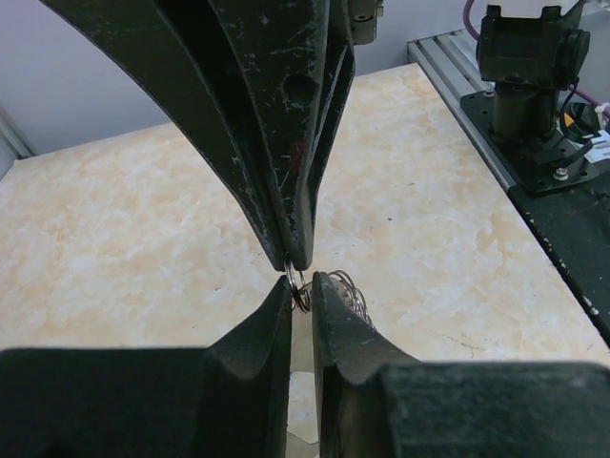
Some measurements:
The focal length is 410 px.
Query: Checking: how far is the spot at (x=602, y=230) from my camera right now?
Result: 35.9 cm
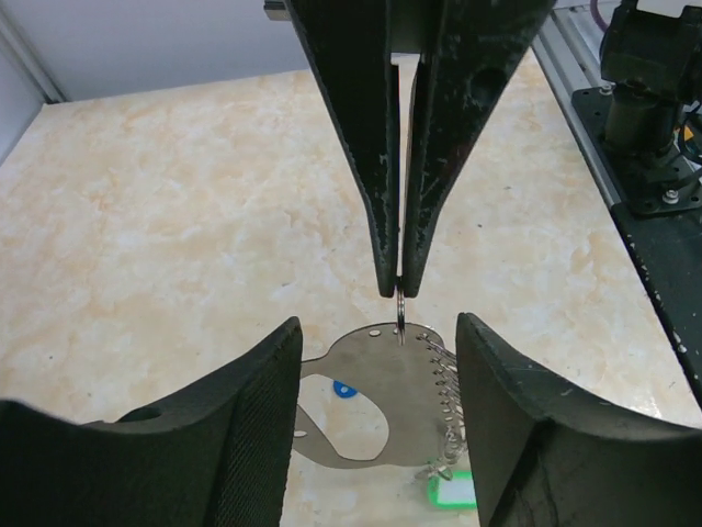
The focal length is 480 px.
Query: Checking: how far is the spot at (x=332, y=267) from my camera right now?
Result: 43.9 cm
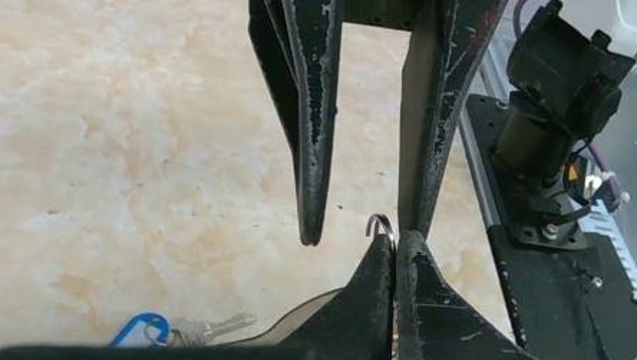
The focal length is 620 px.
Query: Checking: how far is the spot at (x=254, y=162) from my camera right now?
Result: 47.8 cm
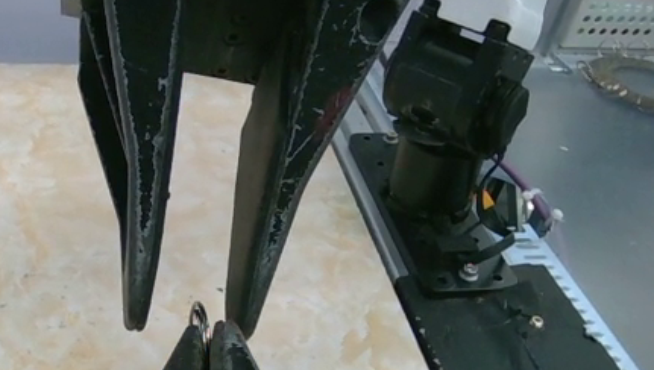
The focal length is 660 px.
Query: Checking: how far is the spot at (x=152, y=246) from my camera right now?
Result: 14.1 cm
